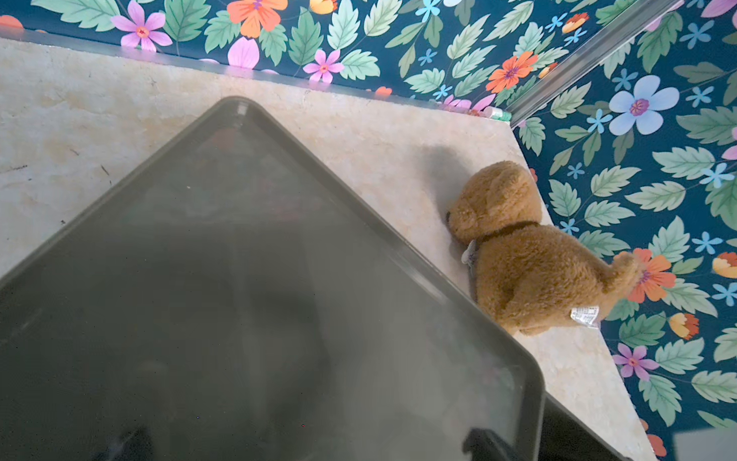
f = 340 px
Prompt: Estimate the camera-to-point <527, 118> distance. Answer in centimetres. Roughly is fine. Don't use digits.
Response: eighty-one centimetres

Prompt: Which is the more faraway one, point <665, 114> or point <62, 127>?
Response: point <665, 114>

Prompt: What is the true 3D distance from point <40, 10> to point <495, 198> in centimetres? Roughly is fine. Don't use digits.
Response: fifty-five centimetres

